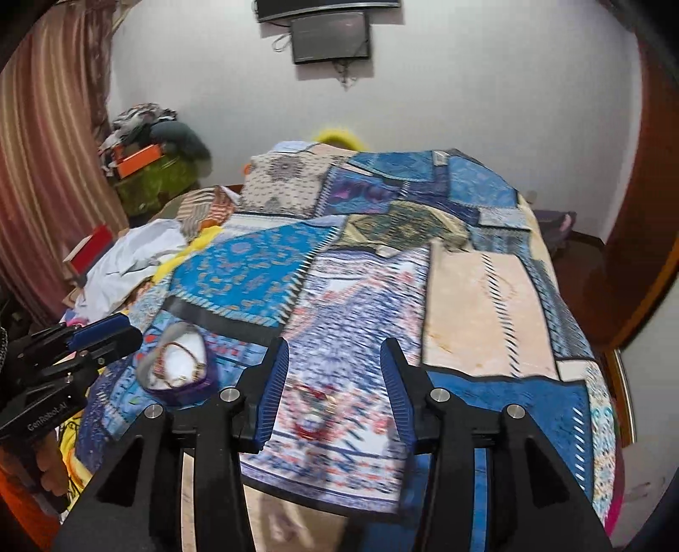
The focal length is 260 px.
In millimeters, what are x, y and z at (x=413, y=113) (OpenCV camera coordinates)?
(444, -894, 1143)

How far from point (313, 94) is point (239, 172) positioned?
2.409 feet

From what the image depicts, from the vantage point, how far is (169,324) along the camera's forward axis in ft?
1.024

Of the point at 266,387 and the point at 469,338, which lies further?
the point at 469,338

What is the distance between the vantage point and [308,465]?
0.494 feet

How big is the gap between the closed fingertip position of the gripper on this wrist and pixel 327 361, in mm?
99

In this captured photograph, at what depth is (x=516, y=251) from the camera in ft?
1.474

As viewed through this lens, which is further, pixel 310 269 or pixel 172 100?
pixel 172 100

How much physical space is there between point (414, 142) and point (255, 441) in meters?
1.532

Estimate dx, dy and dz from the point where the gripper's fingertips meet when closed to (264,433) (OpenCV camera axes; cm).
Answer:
(-2.2, 1.1, -5.8)

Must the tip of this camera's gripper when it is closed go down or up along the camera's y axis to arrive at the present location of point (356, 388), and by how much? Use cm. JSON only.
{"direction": "down", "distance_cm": 5.1}

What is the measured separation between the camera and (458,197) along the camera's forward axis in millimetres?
590

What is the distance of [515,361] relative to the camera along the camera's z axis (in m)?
0.208

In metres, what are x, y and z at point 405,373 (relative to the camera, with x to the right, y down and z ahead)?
(0.028, 0.034, 0.090)

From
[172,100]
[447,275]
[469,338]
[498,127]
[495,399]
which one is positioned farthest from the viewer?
[172,100]

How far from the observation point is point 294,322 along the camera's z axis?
0.310m

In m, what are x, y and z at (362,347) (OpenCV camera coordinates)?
(0.028, 0.059, 0.229)

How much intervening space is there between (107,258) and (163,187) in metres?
0.831

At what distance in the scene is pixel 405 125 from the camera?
1.205m

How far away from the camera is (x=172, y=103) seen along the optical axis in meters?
1.248

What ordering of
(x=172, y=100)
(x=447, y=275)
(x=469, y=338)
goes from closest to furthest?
1. (x=469, y=338)
2. (x=447, y=275)
3. (x=172, y=100)

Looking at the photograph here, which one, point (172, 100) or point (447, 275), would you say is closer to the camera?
point (447, 275)

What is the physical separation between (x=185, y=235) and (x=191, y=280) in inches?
26.78

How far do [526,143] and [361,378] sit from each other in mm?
1634

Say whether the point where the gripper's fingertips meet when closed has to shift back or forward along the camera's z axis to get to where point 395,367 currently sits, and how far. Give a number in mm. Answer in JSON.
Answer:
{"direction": "back", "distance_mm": 34}

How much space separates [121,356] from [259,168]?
637mm

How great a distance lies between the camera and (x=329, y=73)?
1072mm
